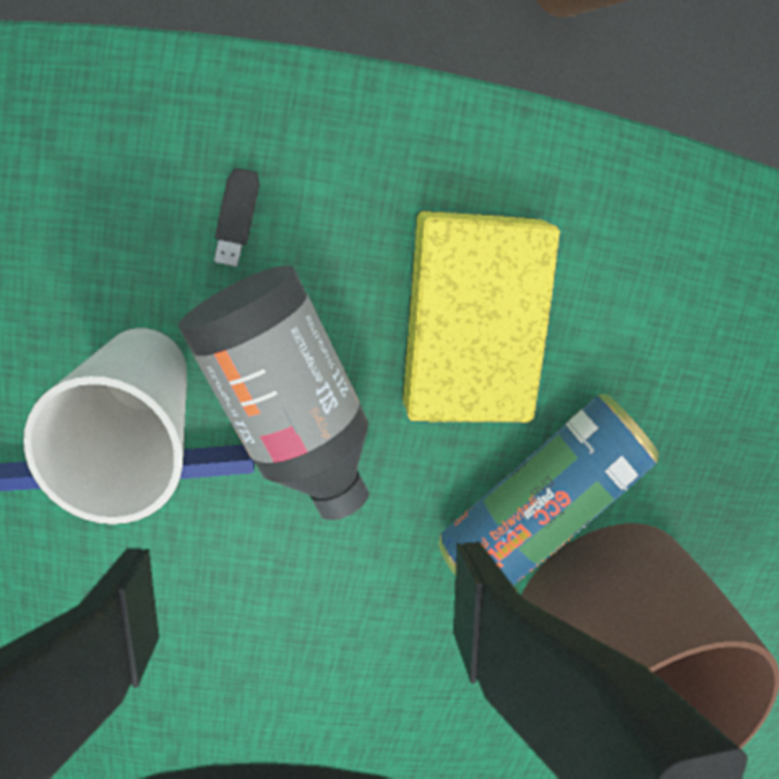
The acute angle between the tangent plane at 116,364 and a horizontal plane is 84 degrees.
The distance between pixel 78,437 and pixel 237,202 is 14.2 cm.
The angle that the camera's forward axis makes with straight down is 24 degrees.
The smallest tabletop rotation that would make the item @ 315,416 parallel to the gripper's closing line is 66 degrees.
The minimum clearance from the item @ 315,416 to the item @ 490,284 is 2.2 cm.
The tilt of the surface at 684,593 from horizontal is 89 degrees.
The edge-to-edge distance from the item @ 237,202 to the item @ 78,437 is 5.0 cm.
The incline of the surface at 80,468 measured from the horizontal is 84 degrees.
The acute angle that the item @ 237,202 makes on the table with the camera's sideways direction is 74 degrees.
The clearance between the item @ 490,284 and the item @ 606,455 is 2.3 cm.
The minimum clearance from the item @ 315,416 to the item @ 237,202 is 0.9 cm.
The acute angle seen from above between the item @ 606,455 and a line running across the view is 43 degrees.
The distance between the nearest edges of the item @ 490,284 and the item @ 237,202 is 8.2 cm.
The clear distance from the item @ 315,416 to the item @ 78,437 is 1.2 cm.
